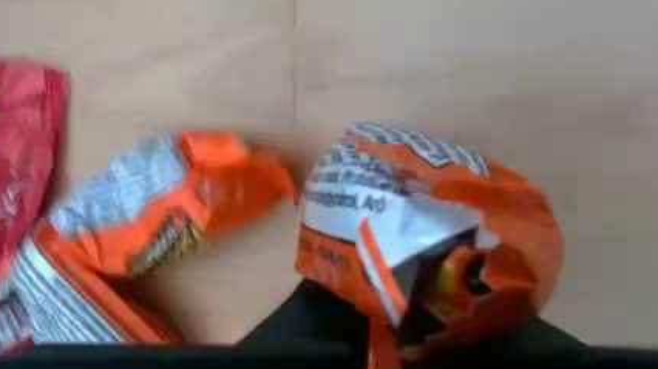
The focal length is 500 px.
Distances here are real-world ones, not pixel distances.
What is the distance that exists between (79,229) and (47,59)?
0.216 feet

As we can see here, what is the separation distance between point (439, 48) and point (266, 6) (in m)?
0.050

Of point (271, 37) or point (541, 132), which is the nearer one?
point (541, 132)

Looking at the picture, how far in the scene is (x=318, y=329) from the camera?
0.062m

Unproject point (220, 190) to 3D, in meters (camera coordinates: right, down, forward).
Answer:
(-0.027, 0.001, 0.124)

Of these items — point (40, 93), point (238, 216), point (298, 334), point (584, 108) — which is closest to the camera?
point (298, 334)

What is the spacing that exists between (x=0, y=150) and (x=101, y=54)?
0.048 metres

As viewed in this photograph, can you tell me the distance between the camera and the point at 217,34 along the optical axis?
0.467ft

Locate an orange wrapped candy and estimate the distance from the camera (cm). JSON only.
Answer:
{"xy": [431, 230], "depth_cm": 6.5}

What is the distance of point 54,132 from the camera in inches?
6.65

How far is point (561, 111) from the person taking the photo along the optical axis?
0.111m

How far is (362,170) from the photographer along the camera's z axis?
79 mm

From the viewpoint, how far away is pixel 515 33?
0.112 m

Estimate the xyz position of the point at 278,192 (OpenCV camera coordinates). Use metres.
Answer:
(-0.013, 0.002, 0.135)

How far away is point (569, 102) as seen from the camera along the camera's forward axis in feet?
0.360

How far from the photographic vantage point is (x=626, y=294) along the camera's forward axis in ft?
0.363

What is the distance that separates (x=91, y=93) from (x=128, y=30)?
26 millimetres

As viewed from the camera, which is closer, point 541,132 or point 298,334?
point 298,334
